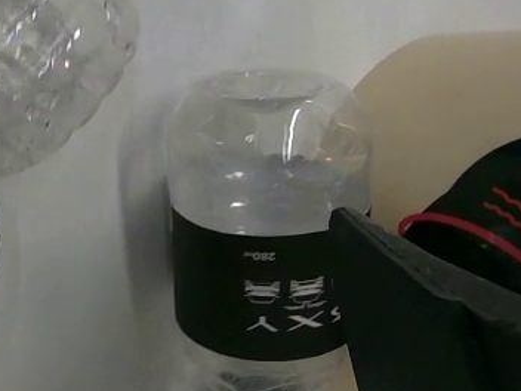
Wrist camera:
[request] Relative to the gripper, is the black-labelled bottle at <265, 267> on the left?
[reply] nope
